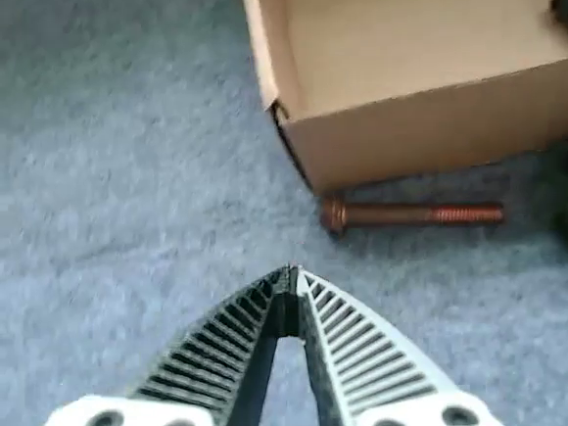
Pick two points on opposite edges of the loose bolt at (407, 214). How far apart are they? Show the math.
Actual size ≈ 7.0 cm
Edges: (319, 214), (503, 214)
Size in the image = 503 − 319 = 184 px
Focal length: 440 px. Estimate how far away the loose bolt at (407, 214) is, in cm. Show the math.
Distance = focal length × actual size / size in the image = 440 × 7.0 / 184 = 16.7 cm
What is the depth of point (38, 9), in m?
0.261
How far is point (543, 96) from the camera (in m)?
0.148
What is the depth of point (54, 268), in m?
0.195
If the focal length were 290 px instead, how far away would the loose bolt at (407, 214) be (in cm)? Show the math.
Distance = focal length × actual size / size in the image = 290 × 7.0 / 184 = 11.0 cm
